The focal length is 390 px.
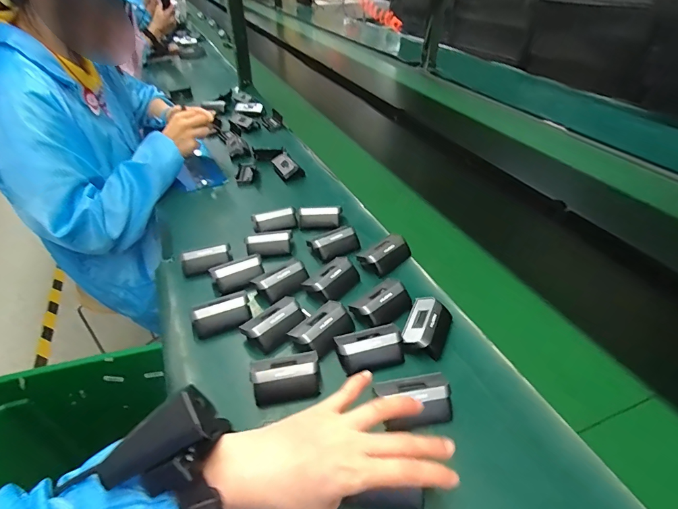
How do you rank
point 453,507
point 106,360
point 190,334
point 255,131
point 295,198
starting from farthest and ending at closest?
point 255,131, point 295,198, point 106,360, point 190,334, point 453,507

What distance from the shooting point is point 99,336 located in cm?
105.1

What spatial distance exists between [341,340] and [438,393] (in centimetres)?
12.0

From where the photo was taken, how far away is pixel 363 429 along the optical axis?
29.7cm

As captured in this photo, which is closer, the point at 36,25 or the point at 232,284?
the point at 232,284

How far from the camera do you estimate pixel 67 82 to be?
0.707 meters

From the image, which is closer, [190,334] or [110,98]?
[190,334]

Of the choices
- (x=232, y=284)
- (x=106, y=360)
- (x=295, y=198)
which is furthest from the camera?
(x=295, y=198)

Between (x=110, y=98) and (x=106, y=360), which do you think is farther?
(x=110, y=98)

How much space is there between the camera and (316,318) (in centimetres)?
47.1

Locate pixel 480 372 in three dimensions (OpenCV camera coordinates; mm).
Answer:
(155, 130, 422)

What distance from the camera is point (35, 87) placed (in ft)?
2.111

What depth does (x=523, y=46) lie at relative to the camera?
1512mm

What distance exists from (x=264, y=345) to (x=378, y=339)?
0.432ft

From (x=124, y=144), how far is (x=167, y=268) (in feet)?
1.330

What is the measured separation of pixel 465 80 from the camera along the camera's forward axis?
147.4 centimetres

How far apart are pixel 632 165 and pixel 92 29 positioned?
1.132 meters

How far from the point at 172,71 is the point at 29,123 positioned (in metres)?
1.259

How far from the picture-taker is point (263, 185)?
81.0 cm

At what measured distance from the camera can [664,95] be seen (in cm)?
110.0

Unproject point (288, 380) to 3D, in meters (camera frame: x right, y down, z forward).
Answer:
(-0.053, 0.132, 0.400)

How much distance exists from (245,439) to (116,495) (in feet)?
0.272

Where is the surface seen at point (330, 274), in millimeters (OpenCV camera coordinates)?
(-11, 28, 527)
